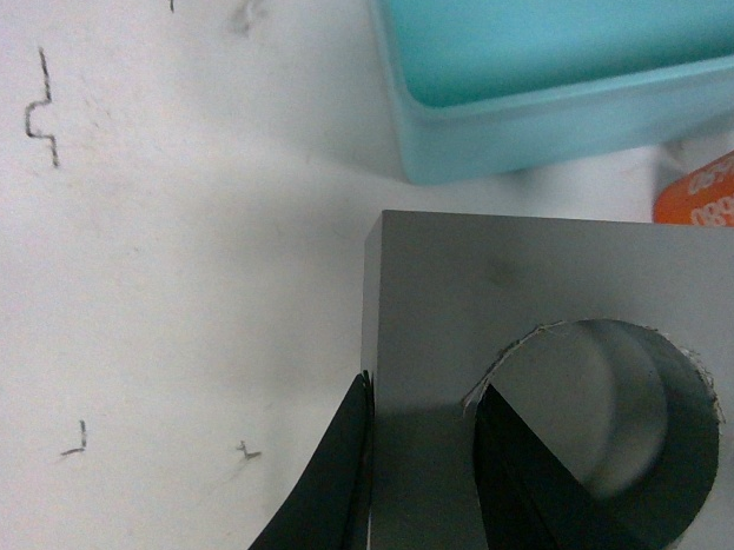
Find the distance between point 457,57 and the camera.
Maybe 260mm.

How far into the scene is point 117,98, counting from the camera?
Point 117,98 sits about 262mm away.

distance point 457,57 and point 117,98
Estimated: 191mm.

